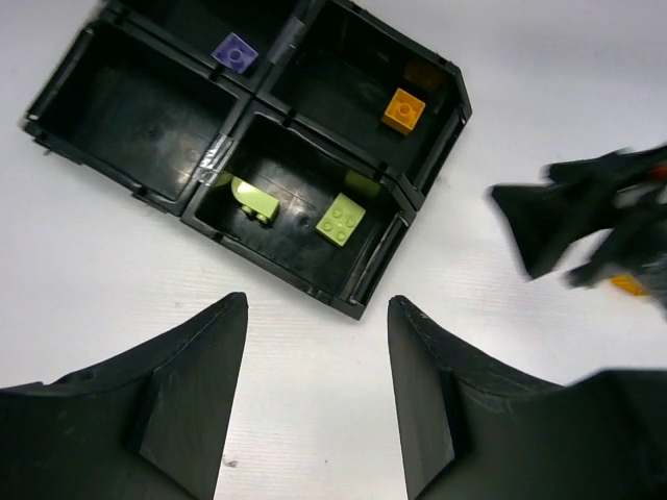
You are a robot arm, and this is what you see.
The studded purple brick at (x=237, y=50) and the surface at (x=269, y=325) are 27.0 centimeters apart.
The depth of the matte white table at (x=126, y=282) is 39.4 centimeters.
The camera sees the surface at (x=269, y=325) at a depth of 40.6 centimeters.
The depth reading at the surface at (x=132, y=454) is 6.7 centimeters.
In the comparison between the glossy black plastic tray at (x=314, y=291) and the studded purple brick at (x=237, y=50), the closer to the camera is the glossy black plastic tray.
